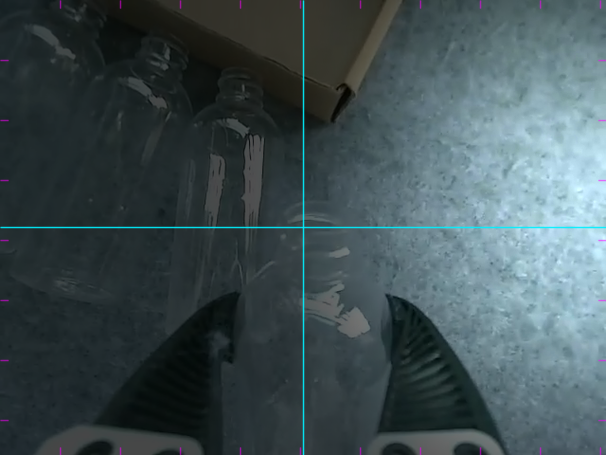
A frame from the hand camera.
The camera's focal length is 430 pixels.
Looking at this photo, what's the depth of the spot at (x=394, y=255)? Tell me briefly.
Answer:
198 millimetres or so.
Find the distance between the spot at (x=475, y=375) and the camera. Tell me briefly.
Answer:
It's roughly 197 millimetres from the lens.
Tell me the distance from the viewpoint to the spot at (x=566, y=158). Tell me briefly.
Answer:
About 212 millimetres.
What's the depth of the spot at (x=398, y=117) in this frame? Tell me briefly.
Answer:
I'd say 205 millimetres.
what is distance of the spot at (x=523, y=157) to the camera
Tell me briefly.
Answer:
Its depth is about 209 millimetres.
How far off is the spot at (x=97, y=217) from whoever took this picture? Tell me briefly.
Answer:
It's 186 millimetres away.
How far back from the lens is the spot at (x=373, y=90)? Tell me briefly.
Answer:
Close to 205 millimetres.
